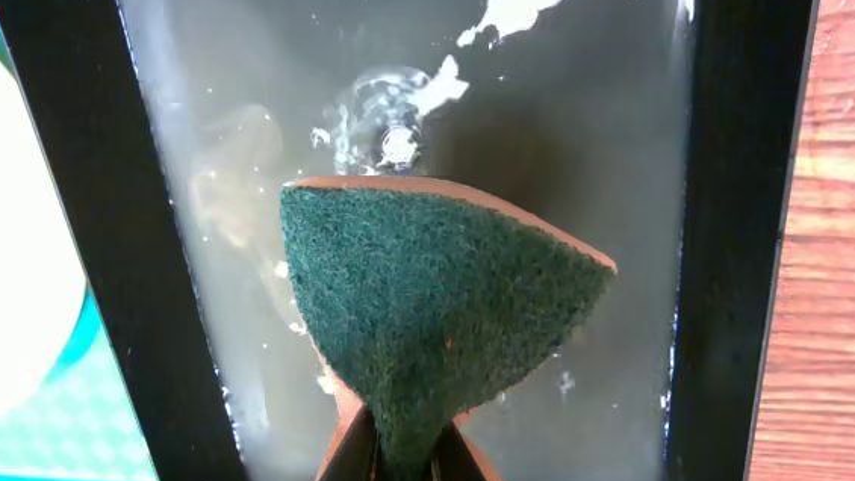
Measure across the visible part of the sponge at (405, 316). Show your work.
Physical size ≈ 4.7 cm
Edges: (281, 217), (498, 391)
Apparent size = √((498 - 281)² + (391 - 217)²) = 278 px
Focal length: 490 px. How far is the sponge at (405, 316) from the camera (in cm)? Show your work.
Depth = focal length · physical size / apparent size = 490 · 4.7 / 278 = 8.3 cm
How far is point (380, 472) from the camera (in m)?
0.078
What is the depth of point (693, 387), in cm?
15.4
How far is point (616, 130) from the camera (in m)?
0.144
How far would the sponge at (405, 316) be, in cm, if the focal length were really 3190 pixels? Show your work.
Depth = focal length · physical size / apparent size = 3190 · 4.7 / 278 = 53.9 cm
